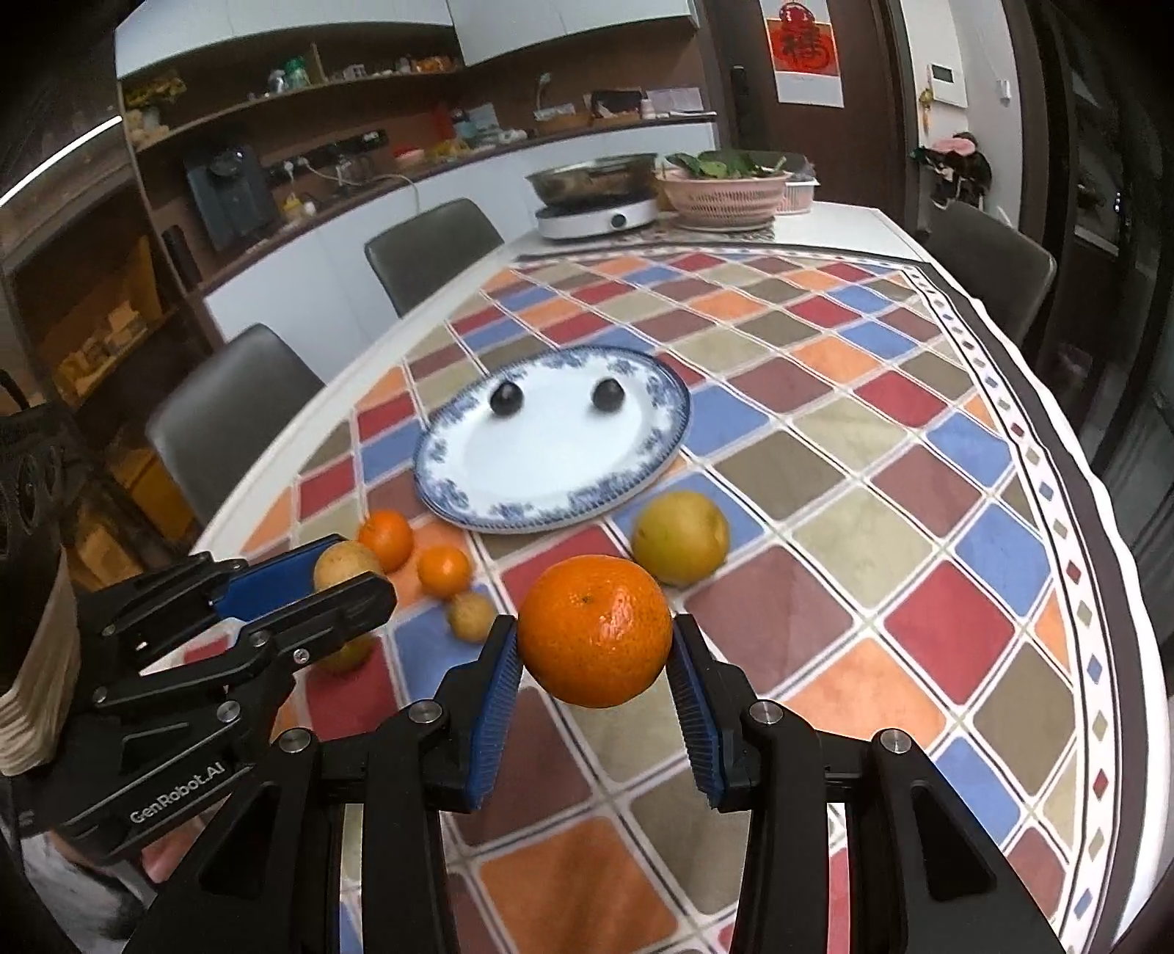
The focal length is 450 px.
Which word wrongly describes where the green fruit at (x=682, y=531) is relative to the tangerine at (x=442, y=568), right or left? left
To crop the green fruit at (x=682, y=531) out of this picture while leaving the tangerine at (x=442, y=568) in, which edge, left or right, should the crop come from? right
Does the tangerine at (x=442, y=568) miss out on being the less distant of it and the orange at (x=593, y=621) from the lens? yes
